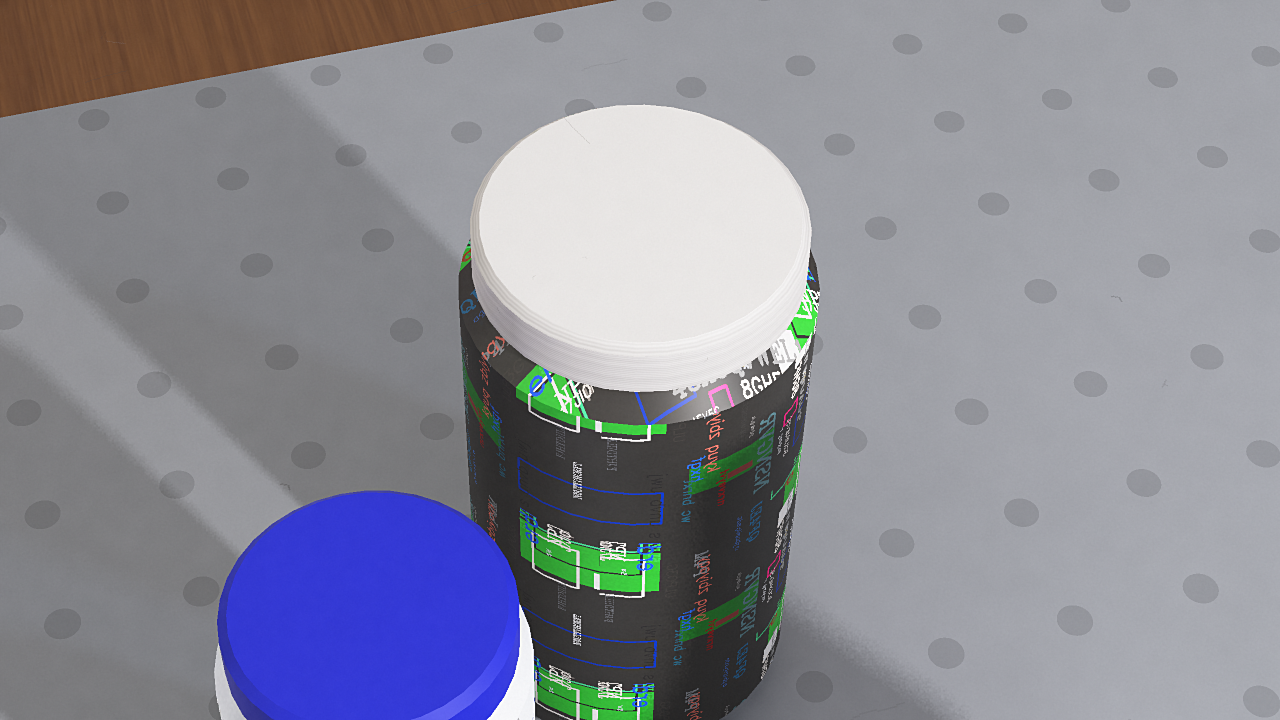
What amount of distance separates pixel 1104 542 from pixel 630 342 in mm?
206

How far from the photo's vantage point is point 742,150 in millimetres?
514

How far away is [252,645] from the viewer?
1.546 ft

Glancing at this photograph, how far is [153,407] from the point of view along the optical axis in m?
0.659

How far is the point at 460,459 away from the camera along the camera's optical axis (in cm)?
65.0

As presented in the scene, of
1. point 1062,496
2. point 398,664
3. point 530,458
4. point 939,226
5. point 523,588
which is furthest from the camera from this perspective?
point 939,226

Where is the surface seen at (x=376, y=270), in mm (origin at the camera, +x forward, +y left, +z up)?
(692, 75, 25)

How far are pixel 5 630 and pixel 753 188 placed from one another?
0.236m

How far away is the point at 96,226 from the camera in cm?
70.1

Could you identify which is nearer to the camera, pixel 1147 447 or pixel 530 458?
pixel 530 458

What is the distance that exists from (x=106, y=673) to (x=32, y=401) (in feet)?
0.301

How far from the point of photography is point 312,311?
2.237 feet

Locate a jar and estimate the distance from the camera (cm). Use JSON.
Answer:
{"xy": [640, 403], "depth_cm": 49.1}

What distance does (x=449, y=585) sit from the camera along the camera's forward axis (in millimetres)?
481

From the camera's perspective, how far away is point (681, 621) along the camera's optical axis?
550mm

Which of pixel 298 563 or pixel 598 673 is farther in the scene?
pixel 598 673

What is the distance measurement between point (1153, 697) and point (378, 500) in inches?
8.70

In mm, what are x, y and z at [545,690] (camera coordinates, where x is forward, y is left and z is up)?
(580, 23, -79)
